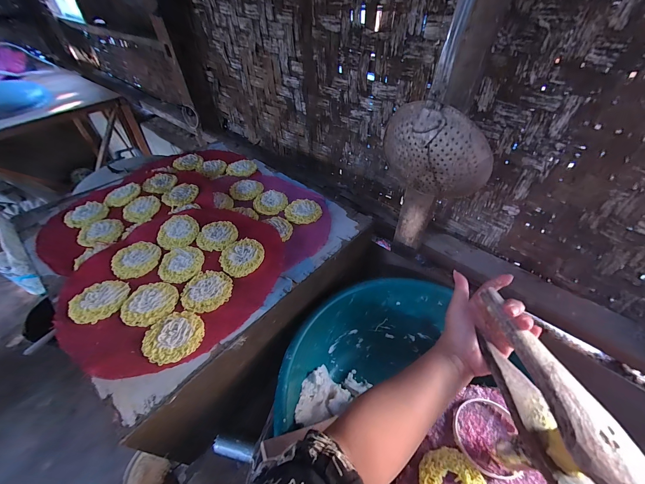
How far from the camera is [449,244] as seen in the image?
0.656 meters

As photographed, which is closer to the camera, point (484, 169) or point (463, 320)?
point (463, 320)

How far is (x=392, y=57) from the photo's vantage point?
55.0cm

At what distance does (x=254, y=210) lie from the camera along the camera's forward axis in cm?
60.5

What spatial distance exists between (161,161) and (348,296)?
24.46 inches

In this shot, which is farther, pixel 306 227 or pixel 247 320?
pixel 306 227

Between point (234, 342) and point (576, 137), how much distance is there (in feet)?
2.115

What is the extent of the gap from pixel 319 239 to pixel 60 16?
6.401ft

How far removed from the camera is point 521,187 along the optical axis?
552 millimetres

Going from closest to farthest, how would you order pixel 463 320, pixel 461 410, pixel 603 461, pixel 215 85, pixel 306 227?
pixel 603 461
pixel 463 320
pixel 461 410
pixel 306 227
pixel 215 85

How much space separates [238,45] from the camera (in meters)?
0.810

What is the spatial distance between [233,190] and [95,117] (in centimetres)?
231.0

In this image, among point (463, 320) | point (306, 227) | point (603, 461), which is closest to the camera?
point (603, 461)

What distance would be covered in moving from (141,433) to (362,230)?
0.464 meters

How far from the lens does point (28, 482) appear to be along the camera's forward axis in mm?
1000

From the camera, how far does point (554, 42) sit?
0.411 metres

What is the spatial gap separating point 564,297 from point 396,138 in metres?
0.473

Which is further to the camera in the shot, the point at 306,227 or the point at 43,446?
the point at 43,446

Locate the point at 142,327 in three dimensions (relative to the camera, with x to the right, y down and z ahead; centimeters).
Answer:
(-26.9, 12.8, 40.5)

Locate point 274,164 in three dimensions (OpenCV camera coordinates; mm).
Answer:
(-185, -296, 1041)

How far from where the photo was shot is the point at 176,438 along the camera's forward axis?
0.405m

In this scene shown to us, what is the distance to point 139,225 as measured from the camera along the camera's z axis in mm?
558

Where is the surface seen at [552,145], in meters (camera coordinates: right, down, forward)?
(0.407, -0.171, 0.481)
